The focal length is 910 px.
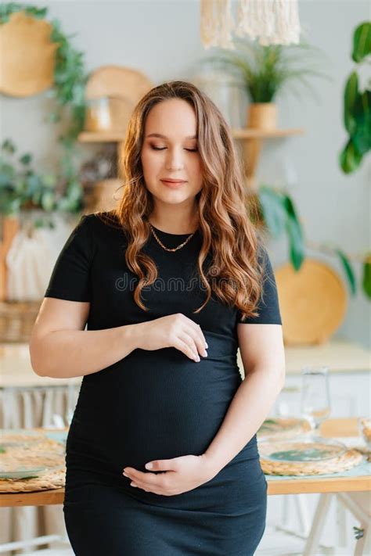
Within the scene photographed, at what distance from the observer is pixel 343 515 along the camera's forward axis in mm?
2896

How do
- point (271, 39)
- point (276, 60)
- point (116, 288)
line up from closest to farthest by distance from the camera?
point (116, 288) → point (271, 39) → point (276, 60)

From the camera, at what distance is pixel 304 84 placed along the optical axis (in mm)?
4031

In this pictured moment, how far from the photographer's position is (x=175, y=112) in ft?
5.54

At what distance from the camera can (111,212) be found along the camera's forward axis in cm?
180

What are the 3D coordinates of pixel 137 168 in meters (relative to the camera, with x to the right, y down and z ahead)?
(-0.09, -0.21, 1.77)

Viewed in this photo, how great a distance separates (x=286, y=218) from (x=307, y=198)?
18.7 inches

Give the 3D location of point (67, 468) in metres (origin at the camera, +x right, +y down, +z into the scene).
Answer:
(-0.22, 0.36, 1.72)

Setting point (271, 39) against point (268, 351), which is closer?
point (268, 351)

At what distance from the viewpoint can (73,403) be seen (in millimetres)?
3119

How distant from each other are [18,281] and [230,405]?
242 cm

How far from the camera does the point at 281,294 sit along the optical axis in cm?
402

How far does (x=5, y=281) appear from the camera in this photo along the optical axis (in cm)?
401

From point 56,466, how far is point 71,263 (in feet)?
1.55

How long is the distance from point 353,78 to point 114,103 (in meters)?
1.24

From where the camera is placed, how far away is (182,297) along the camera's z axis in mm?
1710

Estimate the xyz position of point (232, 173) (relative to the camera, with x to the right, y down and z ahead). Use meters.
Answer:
(0.09, -0.20, 1.76)

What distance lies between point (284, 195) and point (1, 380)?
135cm

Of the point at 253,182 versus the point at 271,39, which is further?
the point at 253,182

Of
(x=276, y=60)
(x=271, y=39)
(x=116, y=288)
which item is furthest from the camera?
(x=276, y=60)

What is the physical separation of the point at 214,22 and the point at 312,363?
5.97ft

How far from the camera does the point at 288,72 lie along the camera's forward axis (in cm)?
394
